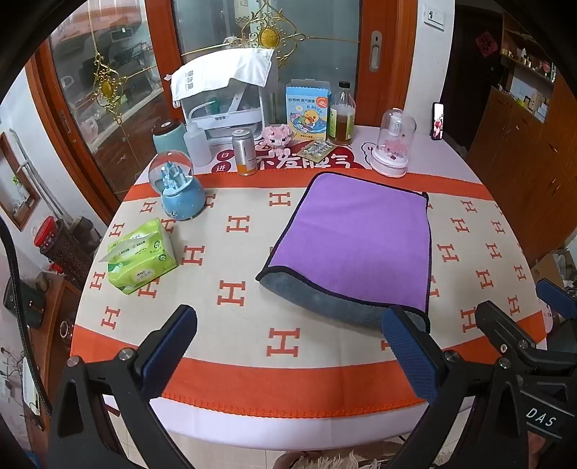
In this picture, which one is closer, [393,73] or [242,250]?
[242,250]

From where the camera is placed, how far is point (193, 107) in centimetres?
53.5

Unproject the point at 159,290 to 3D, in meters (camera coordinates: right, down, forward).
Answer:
(-0.239, 0.085, 0.361)

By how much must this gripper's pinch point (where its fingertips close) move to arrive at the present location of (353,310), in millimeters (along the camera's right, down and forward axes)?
(103, 66, 189)

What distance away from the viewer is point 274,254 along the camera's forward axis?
0.393 metres

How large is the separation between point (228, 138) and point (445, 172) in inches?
27.66

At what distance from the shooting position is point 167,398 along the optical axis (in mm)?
248

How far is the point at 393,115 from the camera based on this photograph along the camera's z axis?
414mm

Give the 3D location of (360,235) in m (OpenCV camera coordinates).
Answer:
(0.141, -0.017, 0.409)

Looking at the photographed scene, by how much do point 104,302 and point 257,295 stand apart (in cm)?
34.0

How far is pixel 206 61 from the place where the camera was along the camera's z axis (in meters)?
0.430

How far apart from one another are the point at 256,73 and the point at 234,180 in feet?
0.971

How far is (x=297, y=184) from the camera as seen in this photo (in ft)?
1.666

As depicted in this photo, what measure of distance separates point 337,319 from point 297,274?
9.5cm

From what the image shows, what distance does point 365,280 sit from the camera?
35.6cm

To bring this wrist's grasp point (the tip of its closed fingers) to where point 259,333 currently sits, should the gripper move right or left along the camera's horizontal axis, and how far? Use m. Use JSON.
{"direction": "left", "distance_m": 0.042}

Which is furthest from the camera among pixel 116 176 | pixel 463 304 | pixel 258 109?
pixel 116 176

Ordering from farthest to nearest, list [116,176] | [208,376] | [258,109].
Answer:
[116,176], [258,109], [208,376]

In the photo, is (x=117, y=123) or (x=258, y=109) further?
(x=117, y=123)

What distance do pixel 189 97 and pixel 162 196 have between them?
0.316m

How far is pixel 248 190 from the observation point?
0.501 meters

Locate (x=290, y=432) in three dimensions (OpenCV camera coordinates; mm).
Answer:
(5, 260, 226)

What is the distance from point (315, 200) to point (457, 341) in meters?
0.405

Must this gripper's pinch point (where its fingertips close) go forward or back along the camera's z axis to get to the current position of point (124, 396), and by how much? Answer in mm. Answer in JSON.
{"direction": "back", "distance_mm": 88}

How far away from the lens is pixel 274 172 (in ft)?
1.761

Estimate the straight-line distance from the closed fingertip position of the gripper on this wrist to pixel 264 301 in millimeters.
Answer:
227

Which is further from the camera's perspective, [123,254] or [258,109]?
[258,109]
